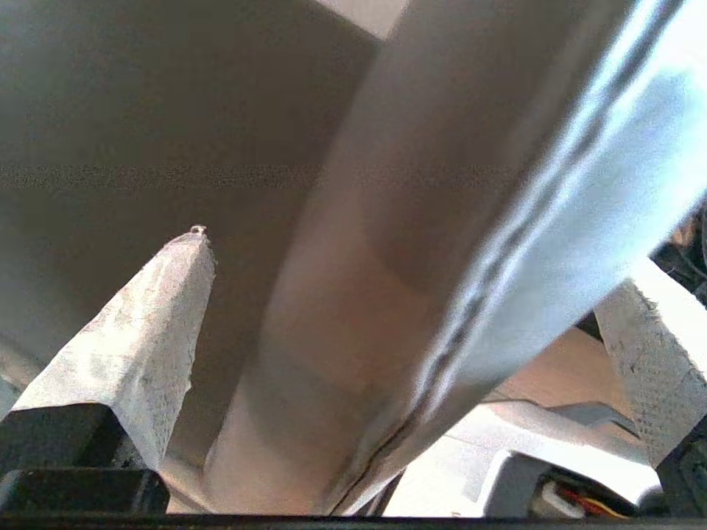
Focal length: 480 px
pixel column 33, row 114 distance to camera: 11.9 in
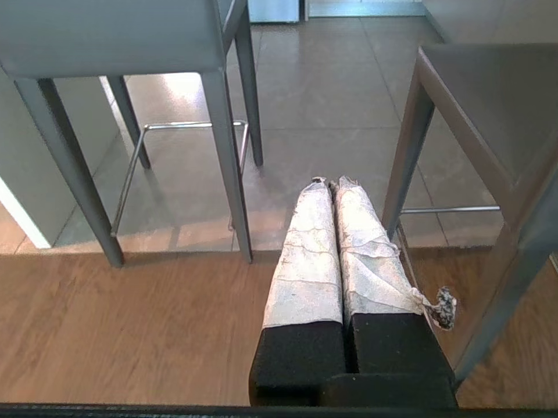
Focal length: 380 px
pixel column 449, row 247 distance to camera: 40.3 in
